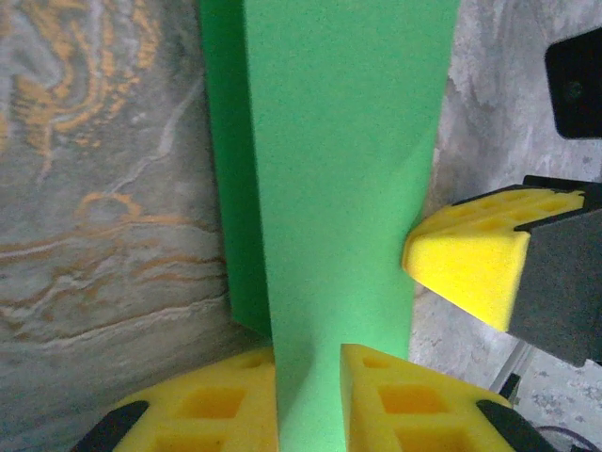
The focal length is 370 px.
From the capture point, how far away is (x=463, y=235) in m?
0.12

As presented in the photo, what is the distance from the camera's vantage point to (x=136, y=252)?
66 mm

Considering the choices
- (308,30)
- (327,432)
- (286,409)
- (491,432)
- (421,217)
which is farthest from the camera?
(421,217)

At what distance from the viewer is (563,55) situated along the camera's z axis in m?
0.15

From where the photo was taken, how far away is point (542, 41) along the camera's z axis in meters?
0.21

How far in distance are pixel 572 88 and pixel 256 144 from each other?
15.5cm

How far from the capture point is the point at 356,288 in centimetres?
11.7

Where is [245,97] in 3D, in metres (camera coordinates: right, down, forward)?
(-0.011, -0.024, 0.068)

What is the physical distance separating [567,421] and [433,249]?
0.71 meters

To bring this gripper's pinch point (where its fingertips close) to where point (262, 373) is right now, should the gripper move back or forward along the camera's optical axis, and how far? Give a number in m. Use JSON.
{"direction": "back", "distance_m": 0.019}

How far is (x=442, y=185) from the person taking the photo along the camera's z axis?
15.7 cm

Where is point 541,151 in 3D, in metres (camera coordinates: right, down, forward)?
(0.178, -0.057, 0.277)

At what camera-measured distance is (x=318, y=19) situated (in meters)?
0.08

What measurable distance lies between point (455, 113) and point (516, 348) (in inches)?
16.23

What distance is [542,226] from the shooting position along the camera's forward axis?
11.5cm

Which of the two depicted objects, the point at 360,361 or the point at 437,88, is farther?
the point at 437,88

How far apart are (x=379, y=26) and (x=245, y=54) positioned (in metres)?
0.05

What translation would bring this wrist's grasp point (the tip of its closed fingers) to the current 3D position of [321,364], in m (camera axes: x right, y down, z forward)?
(0.003, 0.006, 0.016)

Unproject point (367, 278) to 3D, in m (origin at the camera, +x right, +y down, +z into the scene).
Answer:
(0.020, 0.017, 0.121)

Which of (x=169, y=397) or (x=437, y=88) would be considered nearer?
(x=169, y=397)

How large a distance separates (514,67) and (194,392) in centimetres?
20.9

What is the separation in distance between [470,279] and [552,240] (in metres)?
0.03

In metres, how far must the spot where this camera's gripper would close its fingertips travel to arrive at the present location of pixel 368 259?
0.04

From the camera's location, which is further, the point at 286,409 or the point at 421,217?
the point at 421,217

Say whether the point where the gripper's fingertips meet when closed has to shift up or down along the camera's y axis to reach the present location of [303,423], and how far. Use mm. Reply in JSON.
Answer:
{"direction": "down", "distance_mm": 24}

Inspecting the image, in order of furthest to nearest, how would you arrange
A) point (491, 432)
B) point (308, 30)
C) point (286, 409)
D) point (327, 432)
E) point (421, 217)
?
point (421, 217), point (327, 432), point (286, 409), point (308, 30), point (491, 432)

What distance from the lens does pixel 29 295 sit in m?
0.06
